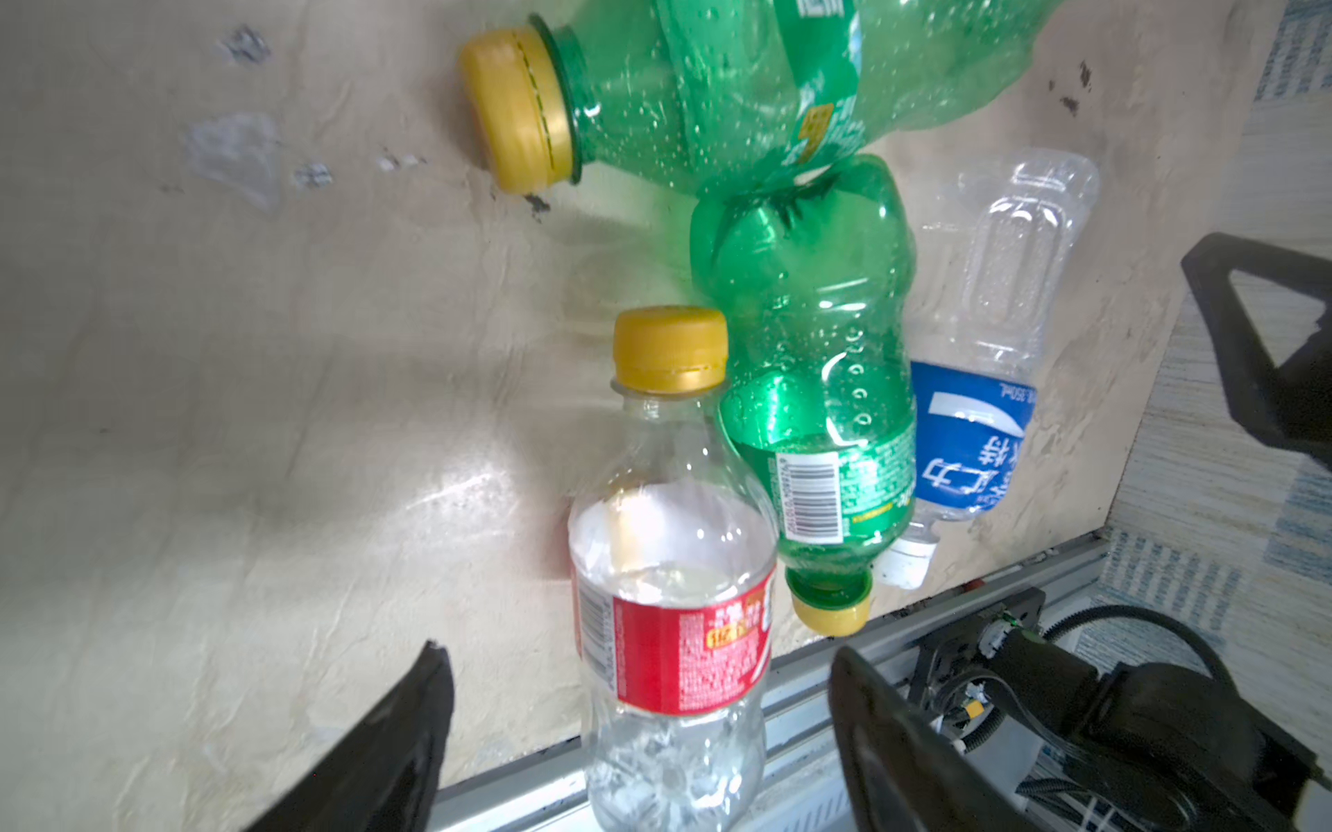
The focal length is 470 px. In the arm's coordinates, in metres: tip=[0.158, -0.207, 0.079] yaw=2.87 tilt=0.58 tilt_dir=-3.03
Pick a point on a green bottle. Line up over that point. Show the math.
Green bottle: pixel (719, 96)
Spot straight below the gripper: (574, 588)
Gap right in the picture ≈ 0.032 m
Gap up in the picture ≈ 0.108 m
Picture right, in the arm's axes = (cos(yaw), sin(yaw)) = (cos(2.87), sin(2.87)) = (-0.963, 0.268)
Picture up, in the arm's axes = (-sin(yaw), cos(yaw)) = (-0.268, -0.963)
Move = gap right × picture right + gap up × picture up = 0.032 × (-0.963, 0.268) + 0.108 × (-0.268, -0.963) = (-0.060, -0.095) m
New position = tip + move = (0.158, -0.207) + (-0.060, -0.095) = (0.098, -0.302) m
Distance to move = √((-0.060)² + (-0.095)²) = 0.112 m
Lined up already (within 0.02 m)? 0.112 ≥ 0.02, so no
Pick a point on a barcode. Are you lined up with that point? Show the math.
Barcode: pixel (807, 472)
Spot straight below the gripper: (574, 588)
Gap right in the picture ≈ 0.067 m
Gap up in the picture ≈ 0.021 m
Picture right, in the arm's axes = (cos(yaw), sin(yaw)) = (cos(2.87), sin(2.87)) = (-0.963, 0.268)
Picture up, in the arm's axes = (-sin(yaw), cos(yaw)) = (-0.268, -0.963)
Move = gap right × picture right + gap up × picture up = 0.067 × (-0.963, 0.268) + 0.021 × (-0.268, -0.963) = (-0.070, -0.002) m
New position = tip + move = (0.158, -0.207) + (-0.070, -0.002) = (0.088, -0.209) m
Distance to move = √((-0.070)² + (-0.002)²) = 0.070 m
Lined up (within 0.02 m)? 0.070 ≥ 0.02, so no
